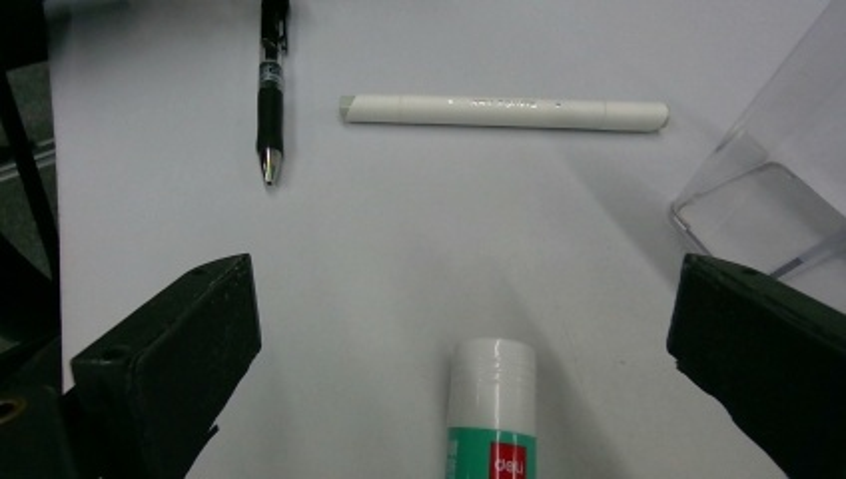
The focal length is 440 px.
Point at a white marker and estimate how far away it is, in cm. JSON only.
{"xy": [366, 108], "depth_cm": 19.8}
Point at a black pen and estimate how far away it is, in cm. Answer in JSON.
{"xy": [272, 126], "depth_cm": 19.8}
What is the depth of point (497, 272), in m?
0.165
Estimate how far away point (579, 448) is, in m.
0.134
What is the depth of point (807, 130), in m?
0.113
